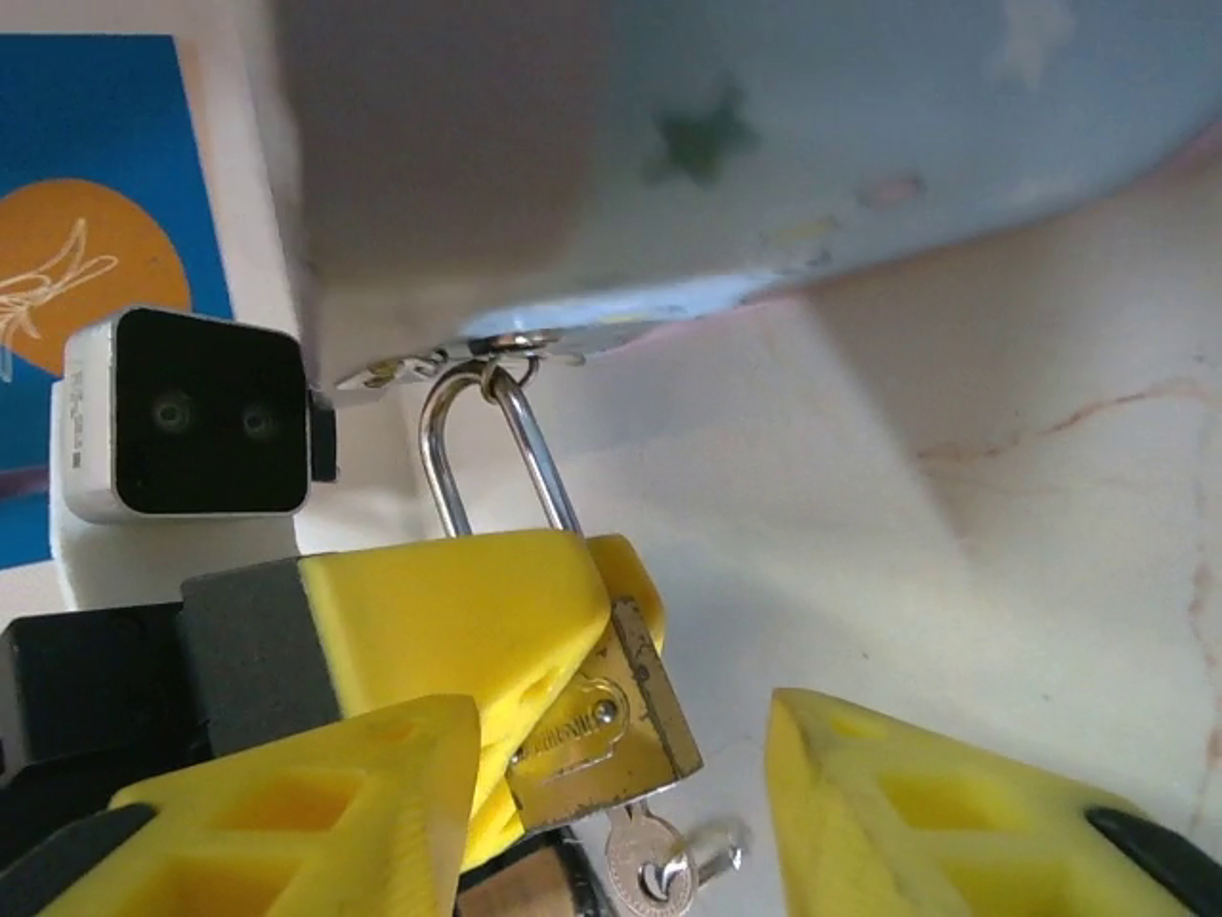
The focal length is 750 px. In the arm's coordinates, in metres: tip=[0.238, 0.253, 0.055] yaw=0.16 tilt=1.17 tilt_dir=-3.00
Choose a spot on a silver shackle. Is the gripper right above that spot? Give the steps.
Silver shackle: at (503, 390)
Going straight down, the gripper lands at: (909, 633)
Error right in the picture: about -0.051 m
Error up in the picture: about 0.027 m
Picture right, in the arm's axes = (cos(yaw), sin(yaw)) = (cos(0.16), sin(0.16)) = (0.987, 0.159)
Picture up, in the arm's axes = (-sin(yaw), cos(yaw)) = (-0.159, 0.987)
Move = error right * picture right + error up * picture up = -0.051 * (0.987, 0.159) + 0.027 * (-0.159, 0.987) = (-0.055, 0.019) m
Target = tip + move = (0.238, 0.253) + (-0.055, 0.019) = (0.183, 0.272) m
Distance to move = sqrt((-0.055)^2 + 0.019^2) = 0.058 m
Lined up (within 0.02 m)? 0.058 >= 0.02, so no
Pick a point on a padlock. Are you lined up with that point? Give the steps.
Padlock: at (613, 744)
Going straight down, the gripper lands at: (909, 633)
Error right in the picture: about -0.005 m
Error up in the picture: about -0.008 m
Picture right, in the arm's axes = (cos(yaw), sin(yaw)) = (cos(0.16), sin(0.16)) = (0.987, 0.159)
Picture up, in the arm's axes = (-sin(yaw), cos(yaw)) = (-0.159, 0.987)
Move = error right * picture right + error up * picture up = -0.005 * (0.987, 0.159) + (-0.008) * (-0.159, 0.987) = (-0.004, -0.009) m
Target = tip + move = (0.238, 0.253) + (-0.004, -0.009) = (0.234, 0.244) m
Distance to move = sqrt((-0.004)^2 + (-0.009)^2) = 0.010 m
Lined up (within 0.02 m)? 0.010 < 0.02, so yes
